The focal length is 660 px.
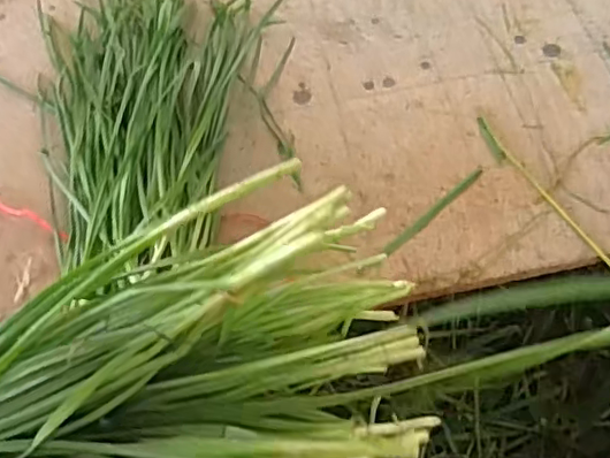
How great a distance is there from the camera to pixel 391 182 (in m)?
0.55

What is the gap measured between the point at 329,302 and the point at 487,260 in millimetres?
195

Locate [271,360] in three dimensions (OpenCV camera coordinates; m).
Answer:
(-0.016, 0.065, 0.336)

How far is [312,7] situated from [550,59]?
9.71 inches

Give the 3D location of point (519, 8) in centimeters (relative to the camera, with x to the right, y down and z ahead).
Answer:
(21.3, -21.9, 63.8)

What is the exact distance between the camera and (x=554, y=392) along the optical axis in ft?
2.13

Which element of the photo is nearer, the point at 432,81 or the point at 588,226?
the point at 588,226

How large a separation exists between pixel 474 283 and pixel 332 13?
33.3cm

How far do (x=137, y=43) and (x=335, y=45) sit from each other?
19.1 centimetres

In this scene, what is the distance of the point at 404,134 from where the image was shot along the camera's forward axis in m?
0.58

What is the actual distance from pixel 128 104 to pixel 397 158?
240 mm

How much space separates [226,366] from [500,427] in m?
0.40

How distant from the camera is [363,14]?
2.181 feet

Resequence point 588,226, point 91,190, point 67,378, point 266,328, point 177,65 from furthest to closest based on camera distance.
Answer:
point 177,65 → point 91,190 → point 588,226 → point 266,328 → point 67,378

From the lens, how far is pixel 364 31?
0.65 metres

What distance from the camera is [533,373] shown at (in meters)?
0.65

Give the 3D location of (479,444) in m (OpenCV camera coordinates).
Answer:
(0.166, 0.204, 0.632)

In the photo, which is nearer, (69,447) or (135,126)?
(69,447)

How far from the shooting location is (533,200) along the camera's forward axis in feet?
1.70

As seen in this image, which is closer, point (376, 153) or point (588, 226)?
point (588, 226)

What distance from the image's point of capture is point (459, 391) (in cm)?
63.1

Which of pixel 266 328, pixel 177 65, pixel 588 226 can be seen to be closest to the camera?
pixel 266 328

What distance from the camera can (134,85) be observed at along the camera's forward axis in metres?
0.60
